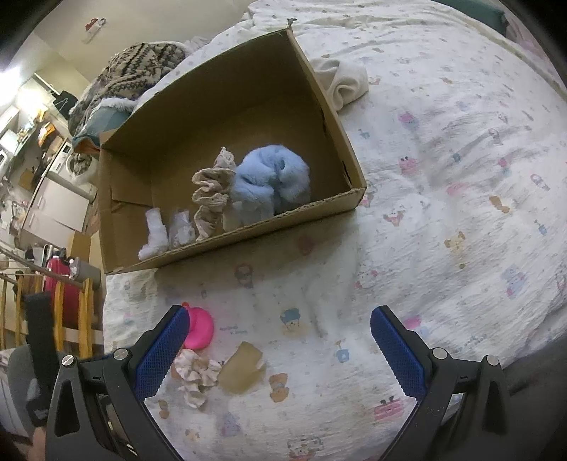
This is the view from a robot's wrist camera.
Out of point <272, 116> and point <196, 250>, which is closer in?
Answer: I'd say point <196, 250>.
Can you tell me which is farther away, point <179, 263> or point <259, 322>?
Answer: I think point <179, 263>.
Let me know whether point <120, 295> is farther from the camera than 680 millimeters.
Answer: No
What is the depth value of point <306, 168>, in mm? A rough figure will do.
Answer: Approximately 175 millimeters.
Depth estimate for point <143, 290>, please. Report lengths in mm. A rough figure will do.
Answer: I'd say 260 millimeters.
